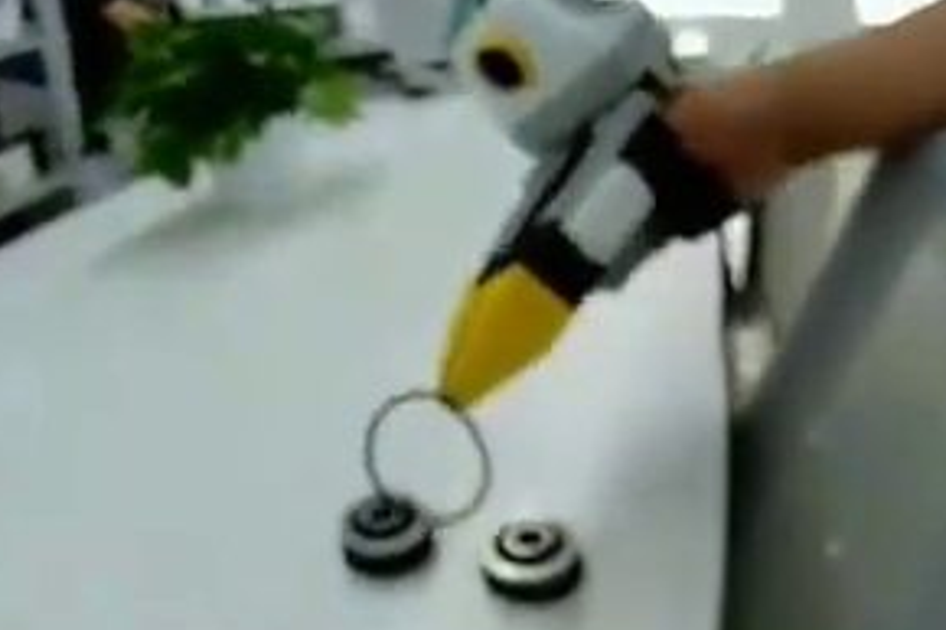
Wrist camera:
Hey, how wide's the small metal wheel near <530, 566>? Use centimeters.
Around 4.0 cm
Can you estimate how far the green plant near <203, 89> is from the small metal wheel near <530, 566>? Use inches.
Around 29.3 in
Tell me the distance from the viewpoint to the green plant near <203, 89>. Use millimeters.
Around 767 mm
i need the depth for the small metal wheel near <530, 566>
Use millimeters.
Around 271 mm
